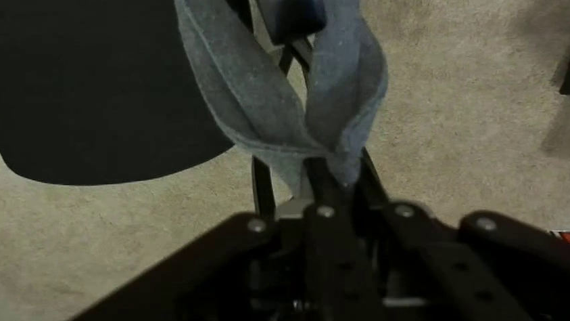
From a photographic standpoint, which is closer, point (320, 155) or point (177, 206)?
point (320, 155)

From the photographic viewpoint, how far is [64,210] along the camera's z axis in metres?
1.52

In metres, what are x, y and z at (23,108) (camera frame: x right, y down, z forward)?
(-0.397, -0.080, 0.724)

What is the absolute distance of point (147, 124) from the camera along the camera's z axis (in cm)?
73.8

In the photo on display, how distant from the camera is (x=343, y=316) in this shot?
0.277 ft

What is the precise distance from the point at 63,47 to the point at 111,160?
0.666 feet

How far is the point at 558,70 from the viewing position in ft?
3.86

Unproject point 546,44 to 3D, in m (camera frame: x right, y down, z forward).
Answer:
(0.577, -0.258, 1.137)

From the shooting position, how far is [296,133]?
16.8 cm

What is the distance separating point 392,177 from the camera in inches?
54.47

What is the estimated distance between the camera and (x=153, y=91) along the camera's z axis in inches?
27.60

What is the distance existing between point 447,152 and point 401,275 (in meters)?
1.27

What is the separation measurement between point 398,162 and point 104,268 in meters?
1.04

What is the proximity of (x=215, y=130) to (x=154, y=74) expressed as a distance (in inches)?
4.95

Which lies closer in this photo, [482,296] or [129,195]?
[482,296]

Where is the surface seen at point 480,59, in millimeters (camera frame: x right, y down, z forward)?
(445, -233, 1164)

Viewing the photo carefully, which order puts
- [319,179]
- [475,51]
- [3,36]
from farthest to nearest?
[475,51], [3,36], [319,179]

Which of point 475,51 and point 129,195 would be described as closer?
point 475,51

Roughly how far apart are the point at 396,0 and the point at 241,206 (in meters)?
0.72

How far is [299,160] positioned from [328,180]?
0.02 m

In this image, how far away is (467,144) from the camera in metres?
1.31

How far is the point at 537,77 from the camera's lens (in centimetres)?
118.6

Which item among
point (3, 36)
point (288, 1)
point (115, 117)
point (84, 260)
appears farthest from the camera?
point (84, 260)
